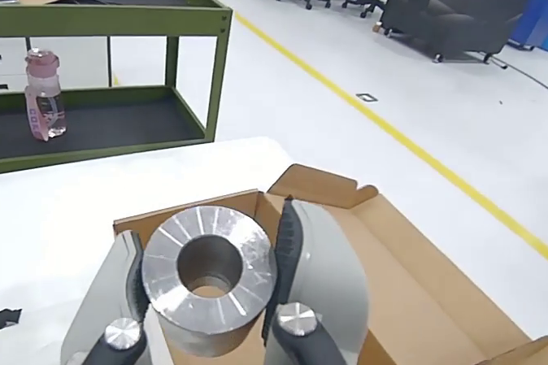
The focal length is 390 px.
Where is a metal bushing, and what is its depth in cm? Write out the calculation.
Pixel: (220, 319)
Opposite edges: (152, 307), (272, 249)
Apparent size = √((272 - 152)² + (307 - 249)²) = 133 px
True size ≈ 3.9 cm
Distance from the camera = focal length × true size / apparent size = 390 × 3.9 / 133 = 11.4 cm
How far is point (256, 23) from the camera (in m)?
3.28
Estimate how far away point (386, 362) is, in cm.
38.7
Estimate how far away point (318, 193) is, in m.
0.59
